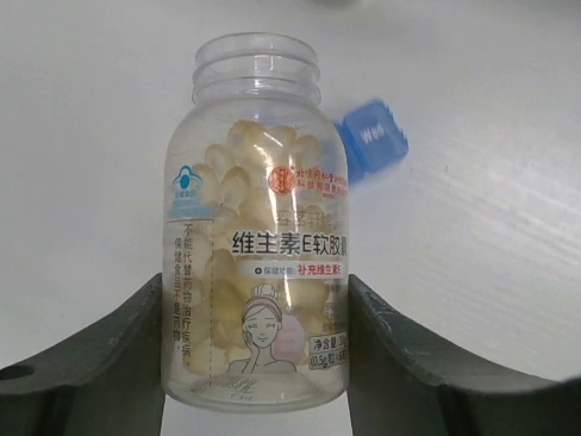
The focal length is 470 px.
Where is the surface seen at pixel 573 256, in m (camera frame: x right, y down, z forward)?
(0.164, 0.023, 0.277)

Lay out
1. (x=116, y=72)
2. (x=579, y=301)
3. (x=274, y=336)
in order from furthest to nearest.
(x=116, y=72)
(x=579, y=301)
(x=274, y=336)

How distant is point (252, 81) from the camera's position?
0.388ft

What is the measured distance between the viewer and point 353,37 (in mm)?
321

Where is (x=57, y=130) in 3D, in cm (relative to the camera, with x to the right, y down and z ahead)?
(-17.9, -6.7, 34.9)

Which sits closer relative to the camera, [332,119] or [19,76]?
[332,119]

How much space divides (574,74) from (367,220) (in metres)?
0.15

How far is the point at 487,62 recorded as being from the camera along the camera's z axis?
0.995 feet

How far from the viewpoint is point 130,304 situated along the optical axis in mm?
116

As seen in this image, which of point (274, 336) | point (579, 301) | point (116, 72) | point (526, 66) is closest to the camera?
point (274, 336)

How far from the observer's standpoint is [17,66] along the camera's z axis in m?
0.36

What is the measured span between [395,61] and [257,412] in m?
0.27

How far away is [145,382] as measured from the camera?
0.342ft

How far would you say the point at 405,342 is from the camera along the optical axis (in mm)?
92

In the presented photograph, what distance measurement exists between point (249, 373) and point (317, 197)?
0.04m

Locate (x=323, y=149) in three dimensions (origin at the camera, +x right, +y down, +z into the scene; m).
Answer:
(0.008, -0.017, 0.118)

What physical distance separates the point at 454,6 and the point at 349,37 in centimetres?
7.0

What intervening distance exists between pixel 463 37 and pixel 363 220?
13.6 centimetres

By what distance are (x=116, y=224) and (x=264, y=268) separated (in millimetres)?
252

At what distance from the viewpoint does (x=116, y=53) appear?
35.1 cm

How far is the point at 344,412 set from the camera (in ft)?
0.93

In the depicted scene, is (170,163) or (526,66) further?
(526,66)

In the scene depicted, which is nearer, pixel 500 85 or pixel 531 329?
pixel 531 329
